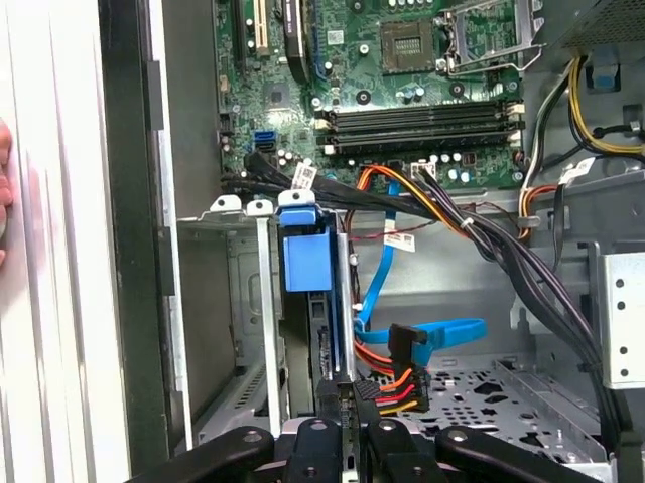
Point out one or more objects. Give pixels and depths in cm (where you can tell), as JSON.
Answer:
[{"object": "power plug", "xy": [419, 390], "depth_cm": 18.9}, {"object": "blue data cable", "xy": [443, 333]}, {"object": "disk", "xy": [307, 264], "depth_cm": 18.9}, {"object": "motherboard", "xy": [403, 70], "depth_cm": 32.0}]

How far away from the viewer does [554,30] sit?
276 millimetres

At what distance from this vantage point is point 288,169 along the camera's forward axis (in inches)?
12.84

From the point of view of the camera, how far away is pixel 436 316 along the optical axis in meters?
0.34

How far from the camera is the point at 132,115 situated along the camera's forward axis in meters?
0.18

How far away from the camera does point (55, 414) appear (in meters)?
0.37

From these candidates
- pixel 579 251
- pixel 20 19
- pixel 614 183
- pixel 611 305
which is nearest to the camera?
pixel 611 305

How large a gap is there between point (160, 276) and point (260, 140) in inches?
6.95

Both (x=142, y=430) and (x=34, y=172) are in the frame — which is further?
(x=34, y=172)

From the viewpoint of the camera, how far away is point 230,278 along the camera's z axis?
0.34 m

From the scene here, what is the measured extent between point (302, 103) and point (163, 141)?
6.76 inches

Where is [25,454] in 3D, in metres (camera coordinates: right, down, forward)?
(-0.275, 0.195, 0.370)

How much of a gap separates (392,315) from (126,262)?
0.23 meters

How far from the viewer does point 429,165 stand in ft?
0.98

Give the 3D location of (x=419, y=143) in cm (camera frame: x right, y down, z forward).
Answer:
(7.6, -7.8, 30.3)

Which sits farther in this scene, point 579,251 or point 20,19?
point 20,19

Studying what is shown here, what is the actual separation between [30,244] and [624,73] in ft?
1.75

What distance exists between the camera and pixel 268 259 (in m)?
0.19
